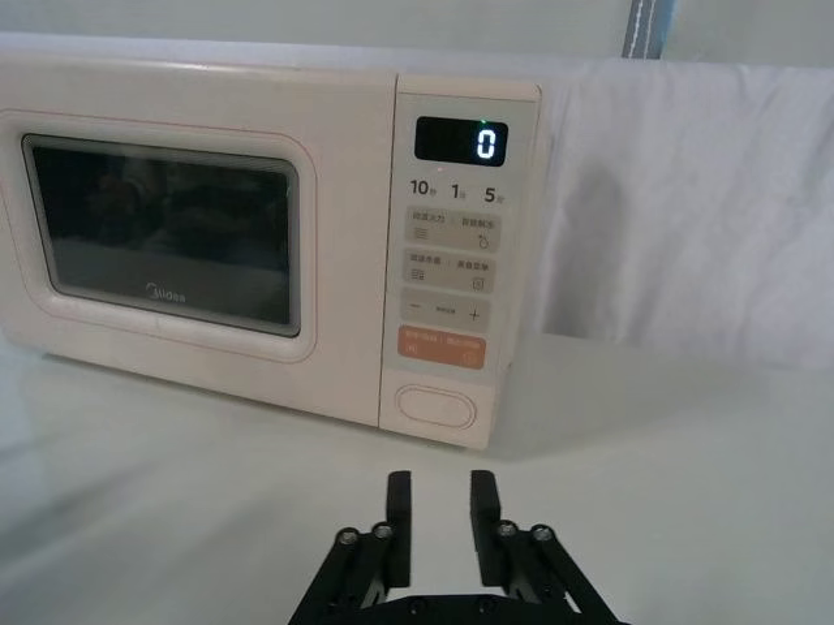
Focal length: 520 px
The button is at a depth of 35.7 cm.
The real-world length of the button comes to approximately 5.8 cm.
